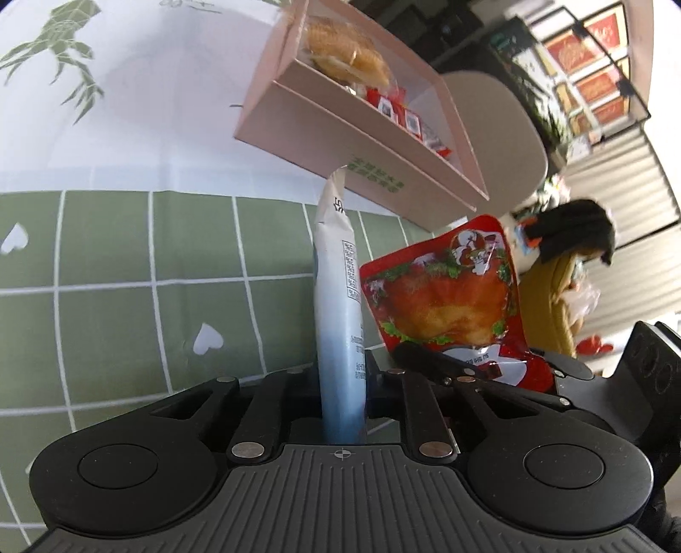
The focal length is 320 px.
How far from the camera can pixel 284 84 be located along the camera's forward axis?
14.3 cm

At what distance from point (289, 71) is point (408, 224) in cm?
16.7

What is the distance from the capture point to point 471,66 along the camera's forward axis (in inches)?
65.29

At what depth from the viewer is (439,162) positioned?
0.659 feet

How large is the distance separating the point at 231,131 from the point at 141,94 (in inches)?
2.62

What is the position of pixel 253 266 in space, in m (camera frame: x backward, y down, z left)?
(-0.161, -0.008, 0.045)

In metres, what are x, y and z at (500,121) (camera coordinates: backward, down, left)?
(-0.627, -0.385, -0.385)

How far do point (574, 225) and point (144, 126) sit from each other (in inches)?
71.33

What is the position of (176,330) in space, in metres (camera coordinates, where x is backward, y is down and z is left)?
(-0.125, 0.022, 0.072)

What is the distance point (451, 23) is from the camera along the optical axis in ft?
4.911

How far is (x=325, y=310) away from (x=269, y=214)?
0.100 metres

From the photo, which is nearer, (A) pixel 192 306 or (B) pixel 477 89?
(A) pixel 192 306

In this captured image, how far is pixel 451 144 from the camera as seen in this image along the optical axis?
0.288 metres

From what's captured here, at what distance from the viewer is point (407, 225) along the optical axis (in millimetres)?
265

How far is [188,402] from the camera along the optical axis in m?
0.078

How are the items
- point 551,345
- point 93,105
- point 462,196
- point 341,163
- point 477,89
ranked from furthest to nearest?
1. point 551,345
2. point 477,89
3. point 462,196
4. point 341,163
5. point 93,105

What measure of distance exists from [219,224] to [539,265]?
6.158ft

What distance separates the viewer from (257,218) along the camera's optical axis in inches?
6.74

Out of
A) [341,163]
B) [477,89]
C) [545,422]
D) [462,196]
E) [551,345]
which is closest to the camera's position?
[545,422]

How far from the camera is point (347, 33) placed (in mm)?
185

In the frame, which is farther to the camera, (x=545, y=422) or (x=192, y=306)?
(x=192, y=306)

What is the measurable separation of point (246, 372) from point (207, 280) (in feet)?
0.156
